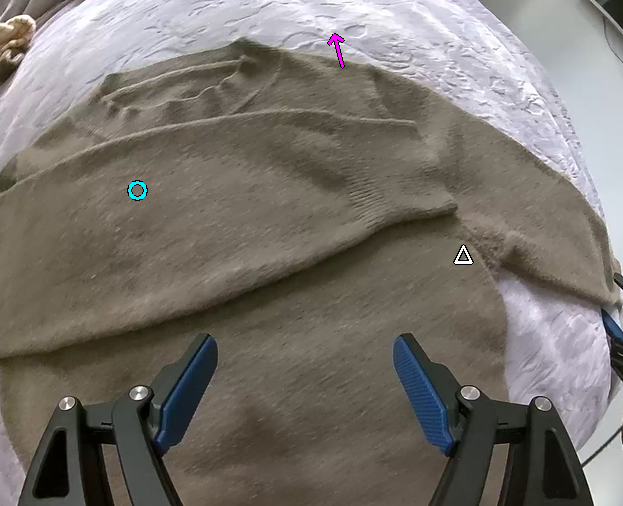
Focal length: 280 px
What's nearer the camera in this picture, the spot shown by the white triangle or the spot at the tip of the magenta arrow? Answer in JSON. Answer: {"result": "spot shown by the white triangle"}
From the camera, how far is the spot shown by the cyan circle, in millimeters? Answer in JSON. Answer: {"result_mm": 139}
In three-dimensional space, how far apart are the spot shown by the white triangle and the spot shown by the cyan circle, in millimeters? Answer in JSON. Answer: {"result_mm": 212}
